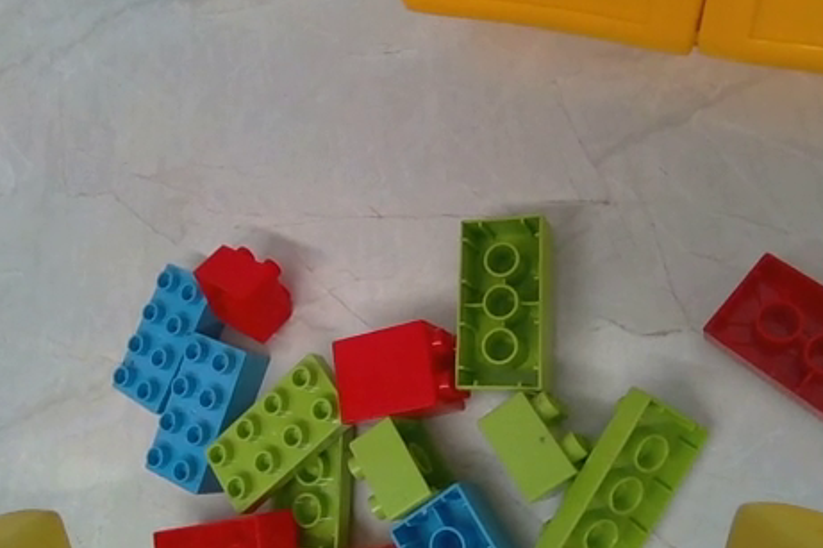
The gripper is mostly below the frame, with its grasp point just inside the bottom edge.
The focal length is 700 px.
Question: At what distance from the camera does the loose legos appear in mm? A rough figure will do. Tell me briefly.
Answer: Around 262 millimeters.

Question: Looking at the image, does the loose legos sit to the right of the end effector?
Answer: yes

